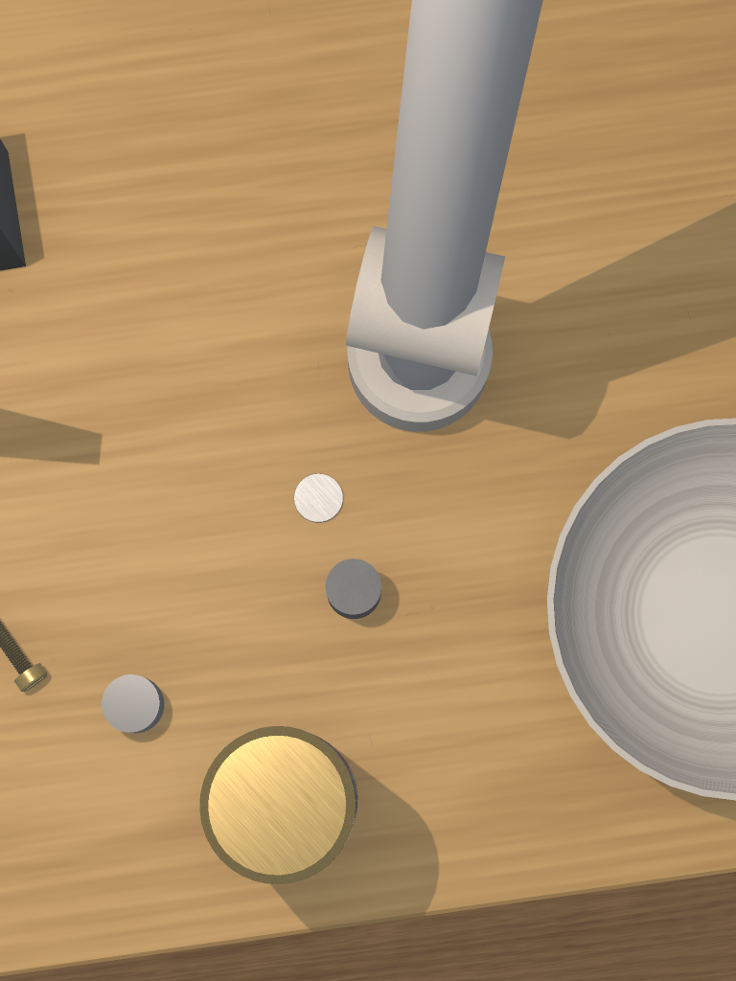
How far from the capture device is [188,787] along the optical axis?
36.41 inches

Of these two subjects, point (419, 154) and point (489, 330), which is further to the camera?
point (489, 330)

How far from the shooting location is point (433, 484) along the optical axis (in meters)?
0.94

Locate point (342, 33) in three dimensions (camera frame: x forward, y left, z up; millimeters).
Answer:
(979, 13, 234)

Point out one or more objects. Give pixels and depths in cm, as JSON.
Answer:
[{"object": "can", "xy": [278, 805], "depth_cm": 80.3}, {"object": "coin", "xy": [318, 497], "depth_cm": 94.3}]

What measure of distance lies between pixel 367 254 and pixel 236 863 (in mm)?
261

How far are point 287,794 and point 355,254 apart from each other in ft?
0.97

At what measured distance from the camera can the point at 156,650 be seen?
36.78 inches

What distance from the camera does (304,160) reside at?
3.179 feet

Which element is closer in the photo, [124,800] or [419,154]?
[419,154]

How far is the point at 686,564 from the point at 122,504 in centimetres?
27.9

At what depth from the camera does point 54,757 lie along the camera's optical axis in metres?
0.93

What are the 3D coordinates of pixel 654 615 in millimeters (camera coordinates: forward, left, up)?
(932, -140, -61)

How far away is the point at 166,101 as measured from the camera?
97.4 centimetres

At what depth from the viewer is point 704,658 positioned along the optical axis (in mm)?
929

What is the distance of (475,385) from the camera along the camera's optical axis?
36.13 inches

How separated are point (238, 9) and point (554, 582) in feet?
1.12
